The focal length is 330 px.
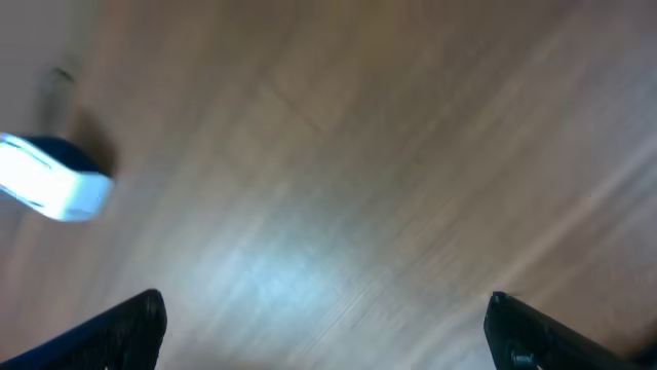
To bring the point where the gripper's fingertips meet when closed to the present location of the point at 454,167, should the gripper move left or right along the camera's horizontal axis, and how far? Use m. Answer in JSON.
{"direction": "right", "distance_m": 0.128}

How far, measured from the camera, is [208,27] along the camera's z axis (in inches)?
16.46

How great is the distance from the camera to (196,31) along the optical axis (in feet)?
1.394

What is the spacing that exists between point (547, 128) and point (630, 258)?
0.131m

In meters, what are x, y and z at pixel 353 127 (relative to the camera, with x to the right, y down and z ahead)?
(0.031, -0.061, 0.363)

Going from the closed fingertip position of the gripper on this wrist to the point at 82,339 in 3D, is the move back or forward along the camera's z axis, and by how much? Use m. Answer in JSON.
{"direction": "back", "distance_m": 0.030}

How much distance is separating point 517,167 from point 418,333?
20.0 centimetres

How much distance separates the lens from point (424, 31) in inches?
12.89

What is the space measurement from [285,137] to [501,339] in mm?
335

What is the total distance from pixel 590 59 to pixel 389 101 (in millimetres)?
174

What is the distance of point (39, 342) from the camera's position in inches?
24.54

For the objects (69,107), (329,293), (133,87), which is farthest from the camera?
(69,107)

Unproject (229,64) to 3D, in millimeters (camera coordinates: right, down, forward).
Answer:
(-119, -149, 412)

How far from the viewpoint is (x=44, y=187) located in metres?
0.461

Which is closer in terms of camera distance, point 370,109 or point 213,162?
point 370,109

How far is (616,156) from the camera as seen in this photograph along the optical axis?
0.923 ft

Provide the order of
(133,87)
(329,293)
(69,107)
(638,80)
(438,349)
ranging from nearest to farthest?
(638,80) < (438,349) < (329,293) < (133,87) < (69,107)

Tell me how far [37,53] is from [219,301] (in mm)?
433

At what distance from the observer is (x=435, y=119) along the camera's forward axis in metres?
0.332

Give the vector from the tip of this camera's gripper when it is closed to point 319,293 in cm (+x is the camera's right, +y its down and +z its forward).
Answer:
(-0.6, 9.5, 30.2)

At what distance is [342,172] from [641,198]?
0.266 metres

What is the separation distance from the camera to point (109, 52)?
1.590 feet

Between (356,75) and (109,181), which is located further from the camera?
(109,181)

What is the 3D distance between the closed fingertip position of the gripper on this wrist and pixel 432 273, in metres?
0.282

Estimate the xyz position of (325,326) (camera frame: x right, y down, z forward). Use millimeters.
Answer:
(1, 170, 398)

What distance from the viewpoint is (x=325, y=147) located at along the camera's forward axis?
14.82 inches

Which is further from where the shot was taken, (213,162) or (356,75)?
(213,162)
